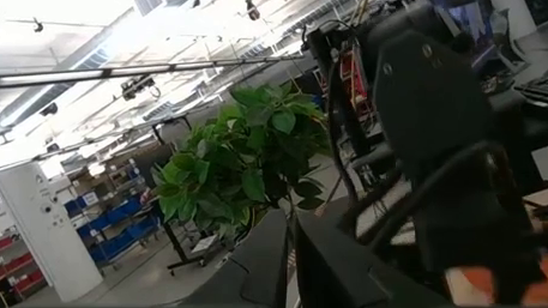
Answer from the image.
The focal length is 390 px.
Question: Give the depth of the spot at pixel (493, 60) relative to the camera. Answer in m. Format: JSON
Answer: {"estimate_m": 1.255}

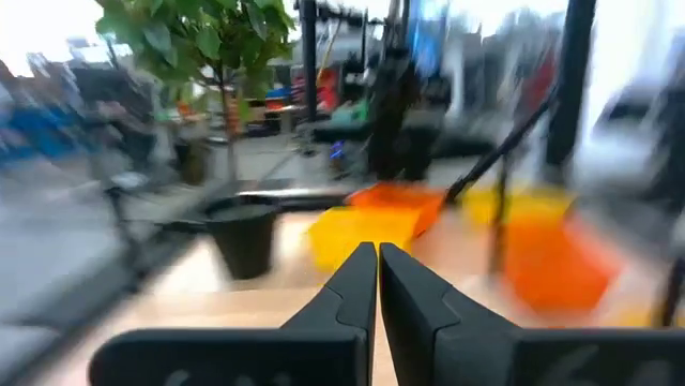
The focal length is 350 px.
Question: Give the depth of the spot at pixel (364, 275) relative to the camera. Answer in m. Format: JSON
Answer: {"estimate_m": 0.080}

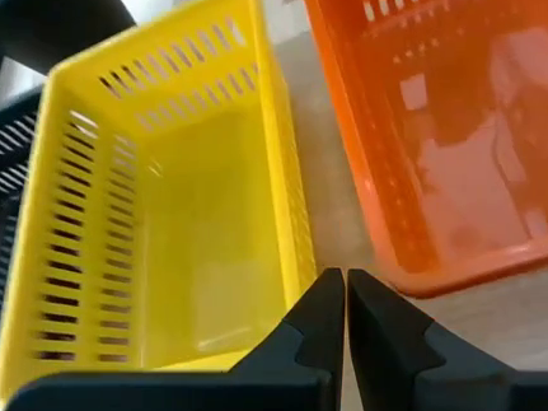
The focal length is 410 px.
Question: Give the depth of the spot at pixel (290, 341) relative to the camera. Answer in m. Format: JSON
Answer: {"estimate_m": 0.066}

